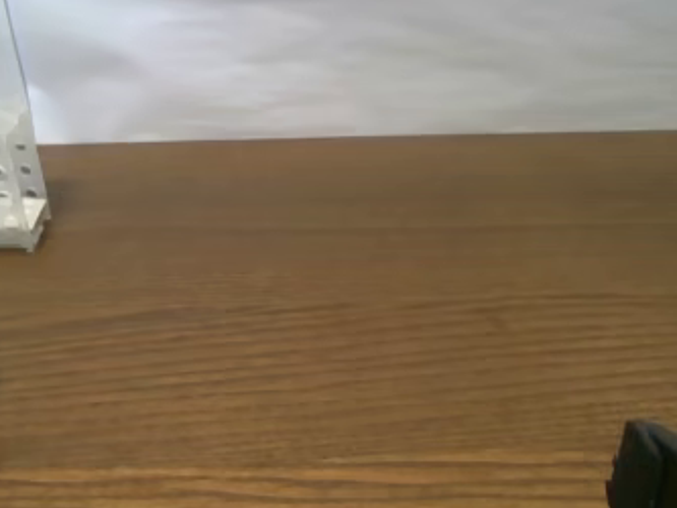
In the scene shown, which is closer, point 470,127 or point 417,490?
point 417,490

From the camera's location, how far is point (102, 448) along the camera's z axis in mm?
310

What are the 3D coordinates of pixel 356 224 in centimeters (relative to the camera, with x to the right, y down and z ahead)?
(1.3, -2.2, 49.7)

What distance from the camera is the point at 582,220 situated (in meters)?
0.513

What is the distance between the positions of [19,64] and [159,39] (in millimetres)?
129

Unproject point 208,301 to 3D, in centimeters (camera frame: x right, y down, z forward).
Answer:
(-8.1, 3.0, 41.1)

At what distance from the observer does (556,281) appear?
444 mm

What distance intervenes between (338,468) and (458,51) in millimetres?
422

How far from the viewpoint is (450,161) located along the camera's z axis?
59.4 centimetres

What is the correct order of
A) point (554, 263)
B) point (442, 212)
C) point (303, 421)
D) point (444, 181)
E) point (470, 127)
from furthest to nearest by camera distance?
point (470, 127)
point (444, 181)
point (442, 212)
point (554, 263)
point (303, 421)

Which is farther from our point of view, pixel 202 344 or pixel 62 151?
pixel 62 151

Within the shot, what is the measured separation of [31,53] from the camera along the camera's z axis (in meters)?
0.570

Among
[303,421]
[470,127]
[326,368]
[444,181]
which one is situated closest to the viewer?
[303,421]

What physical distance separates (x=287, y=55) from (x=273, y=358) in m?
0.325

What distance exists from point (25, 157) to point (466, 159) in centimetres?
36.4

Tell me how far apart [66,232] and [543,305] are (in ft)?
1.100

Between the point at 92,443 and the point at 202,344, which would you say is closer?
the point at 92,443

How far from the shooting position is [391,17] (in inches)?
22.90

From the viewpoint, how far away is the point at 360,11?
577 millimetres

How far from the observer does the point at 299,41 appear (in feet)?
1.926

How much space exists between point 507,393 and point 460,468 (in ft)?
0.196

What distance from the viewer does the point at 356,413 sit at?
0.338m

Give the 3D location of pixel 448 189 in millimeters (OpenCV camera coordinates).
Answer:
(88, -52, 549)
